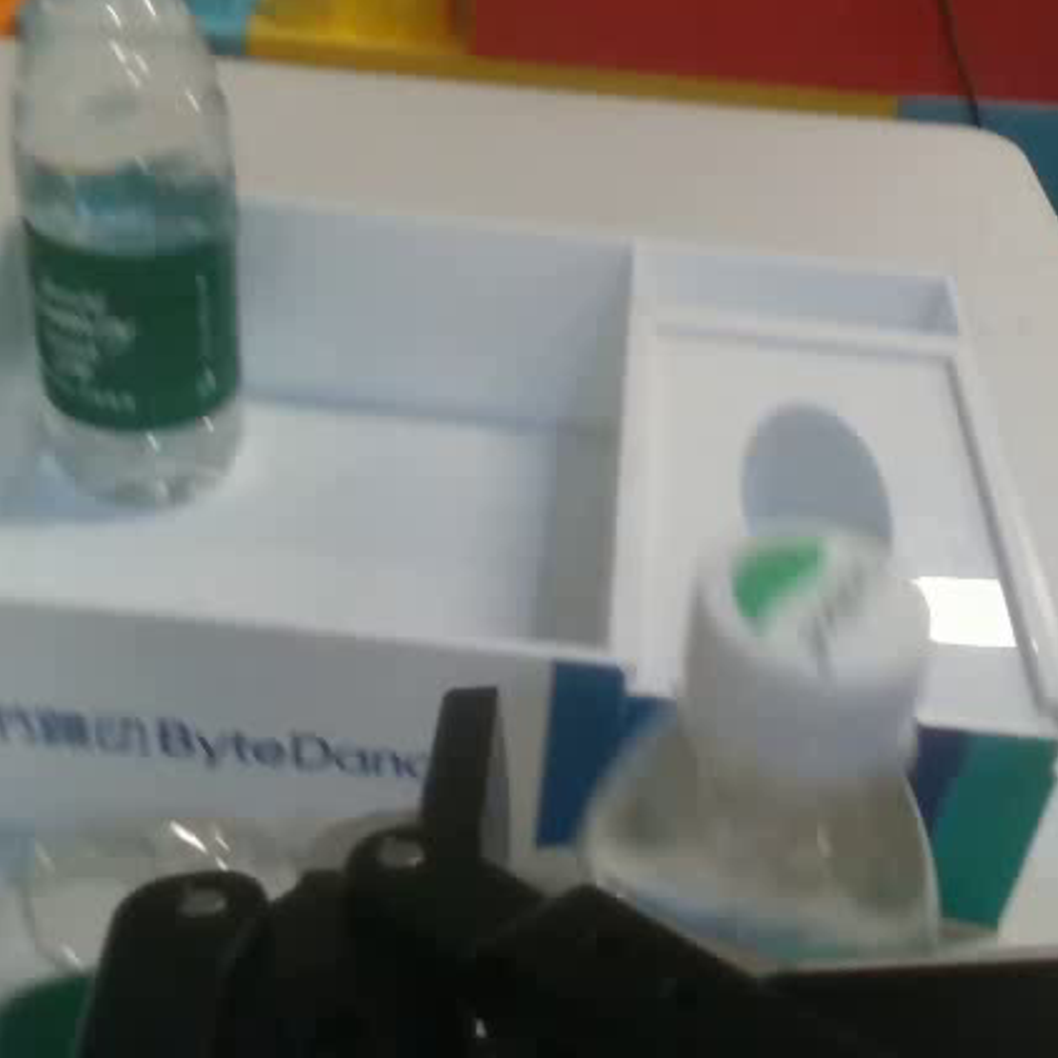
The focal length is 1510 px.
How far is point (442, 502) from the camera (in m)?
0.502
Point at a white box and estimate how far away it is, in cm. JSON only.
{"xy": [510, 424], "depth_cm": 53.8}
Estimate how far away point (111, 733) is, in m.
0.363
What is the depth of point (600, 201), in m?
0.685
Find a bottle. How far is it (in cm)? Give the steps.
Pixel: (124, 156)
Opposite edges: (21, 194), (232, 170)
Span in pixels = √((232 - 21)² + (194 - 170)²) = 212 px
True span ≈ 5.7 cm
Distance from the camera = focal length × true span / span in pixels = 1510 × 5.7 / 212 = 40.6 cm
